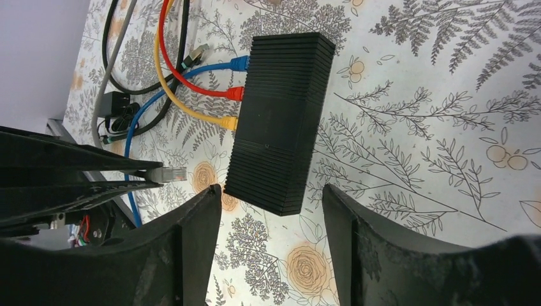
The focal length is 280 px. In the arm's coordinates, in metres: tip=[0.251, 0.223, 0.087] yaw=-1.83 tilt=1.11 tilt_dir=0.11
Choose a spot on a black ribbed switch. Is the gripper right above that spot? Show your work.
Black ribbed switch: at (291, 57)
Going straight down, the gripper lands at: (334, 188)
Gap right in the image ~ -0.018 m
Gap up in the image ~ 0.101 m
Image right, in the arm's axes = (cos(yaw), sin(yaw)) = (cos(-1.83), sin(-1.83)) = (-0.256, -0.967)
Image up, in the arm's axes = (-sin(yaw), cos(yaw)) = (0.967, -0.256)
Move = gap right * image right + gap up * image up = -0.018 * (-0.256, -0.967) + 0.101 * (0.967, -0.256) = (0.102, -0.008) m
Target = tip + move = (0.251, 0.223) + (0.102, -0.008) = (0.353, 0.215) m
Length of the move = sqrt(0.102**2 + (-0.008)**2) = 0.102 m
Lined up (within 0.02 m)? 0.102 >= 0.02, so no
